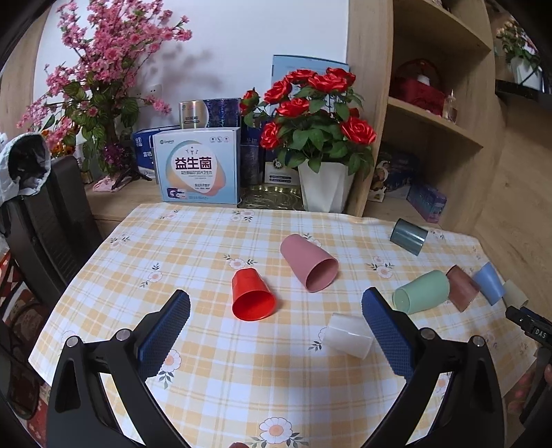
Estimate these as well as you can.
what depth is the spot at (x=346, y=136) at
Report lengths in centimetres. 39.3 centimetres
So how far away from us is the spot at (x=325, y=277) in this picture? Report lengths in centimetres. 38.1 centimetres
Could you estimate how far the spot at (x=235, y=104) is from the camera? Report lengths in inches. 23.3 inches
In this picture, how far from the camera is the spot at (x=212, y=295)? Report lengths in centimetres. 34.6 centimetres
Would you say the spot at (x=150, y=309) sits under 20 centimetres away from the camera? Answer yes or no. no
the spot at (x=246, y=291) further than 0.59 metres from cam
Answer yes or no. no
